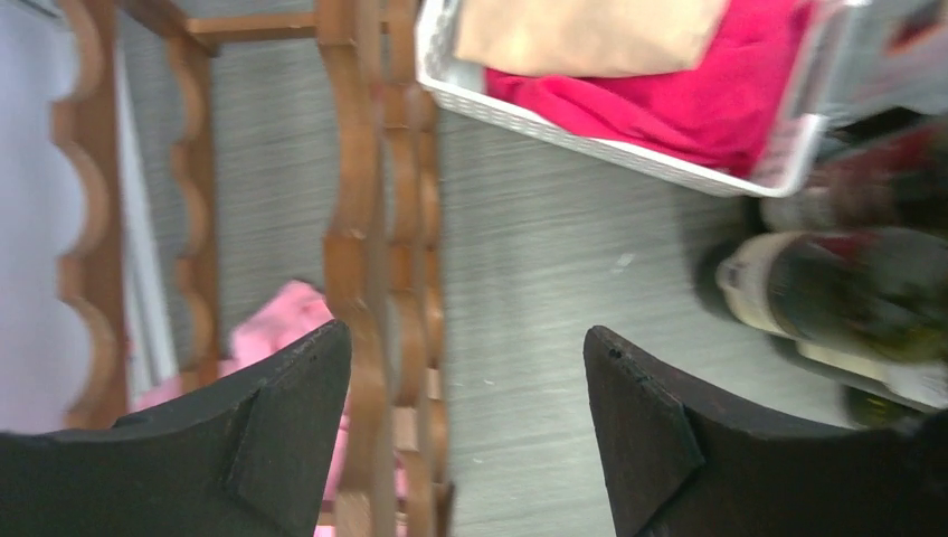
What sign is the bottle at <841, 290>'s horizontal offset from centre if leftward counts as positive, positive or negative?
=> negative
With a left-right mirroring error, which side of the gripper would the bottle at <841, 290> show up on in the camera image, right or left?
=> left
